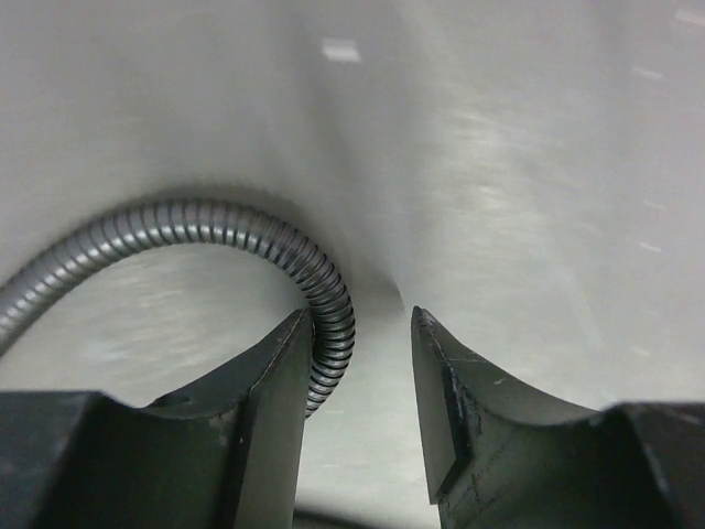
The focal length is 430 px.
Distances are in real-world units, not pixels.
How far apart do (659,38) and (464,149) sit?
71 mm

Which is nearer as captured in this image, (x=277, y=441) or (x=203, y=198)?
(x=277, y=441)

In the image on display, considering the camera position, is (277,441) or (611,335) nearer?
(277,441)

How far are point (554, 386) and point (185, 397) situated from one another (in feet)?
0.515

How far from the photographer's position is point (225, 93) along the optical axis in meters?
0.124

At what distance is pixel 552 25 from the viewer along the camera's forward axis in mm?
130

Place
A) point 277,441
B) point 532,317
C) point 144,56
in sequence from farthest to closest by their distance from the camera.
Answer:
1. point 532,317
2. point 144,56
3. point 277,441

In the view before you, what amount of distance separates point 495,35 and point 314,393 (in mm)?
134

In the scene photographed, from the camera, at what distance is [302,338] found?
0.127m

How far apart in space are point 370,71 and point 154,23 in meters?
0.061

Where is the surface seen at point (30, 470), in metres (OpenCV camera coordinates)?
(-0.025, 0.015, 0.032)

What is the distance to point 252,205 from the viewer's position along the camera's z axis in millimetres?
136

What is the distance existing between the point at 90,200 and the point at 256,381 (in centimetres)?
8.7

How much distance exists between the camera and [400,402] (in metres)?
0.172

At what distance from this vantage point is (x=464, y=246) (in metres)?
0.152

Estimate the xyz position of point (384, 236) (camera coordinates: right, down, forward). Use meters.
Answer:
(0.009, -0.010, 0.146)

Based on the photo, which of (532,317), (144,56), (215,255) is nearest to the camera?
(144,56)

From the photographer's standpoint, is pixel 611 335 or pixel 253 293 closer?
pixel 253 293

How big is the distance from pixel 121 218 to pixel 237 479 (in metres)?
0.093

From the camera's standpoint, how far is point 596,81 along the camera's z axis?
0.138 m

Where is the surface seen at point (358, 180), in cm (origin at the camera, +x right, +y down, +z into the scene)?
(0.0, -2.7, 13.8)

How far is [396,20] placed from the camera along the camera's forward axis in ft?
0.405

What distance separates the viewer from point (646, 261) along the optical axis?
6.51 inches
